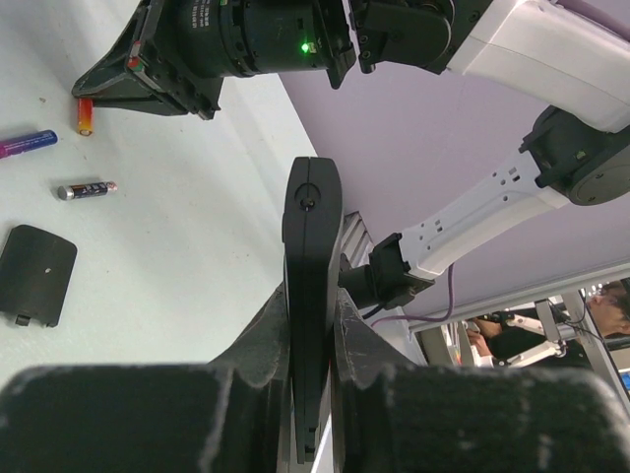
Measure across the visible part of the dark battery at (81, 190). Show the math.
Real size ≈ 4.2 cm
Opposite edges: (58, 194), (117, 186)
Size in pixels = √((117 - 58)² + (194 - 186)²) = 60 px
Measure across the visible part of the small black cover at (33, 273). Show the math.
Real size ≈ 5.9 cm
Opposite edges: (20, 324), (44, 231)
Size in pixels = √((44 - 20)² + (324 - 231)²) = 96 px
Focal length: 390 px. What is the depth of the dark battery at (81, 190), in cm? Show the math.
Depth = focal length · real size / size in pixels = 390 · 4.2 / 60 = 27.3 cm
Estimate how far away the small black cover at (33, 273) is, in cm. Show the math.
Depth = focal length · real size / size in pixels = 390 · 5.9 / 96 = 24.0 cm
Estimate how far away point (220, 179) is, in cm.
44.4
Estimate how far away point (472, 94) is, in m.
0.71
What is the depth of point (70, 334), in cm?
23.9
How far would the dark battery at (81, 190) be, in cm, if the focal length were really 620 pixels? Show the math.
Depth = focal length · real size / size in pixels = 620 · 4.2 / 60 = 43.4 cm
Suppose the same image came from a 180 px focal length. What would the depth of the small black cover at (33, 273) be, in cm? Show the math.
Depth = focal length · real size / size in pixels = 180 · 5.9 / 96 = 11.1 cm
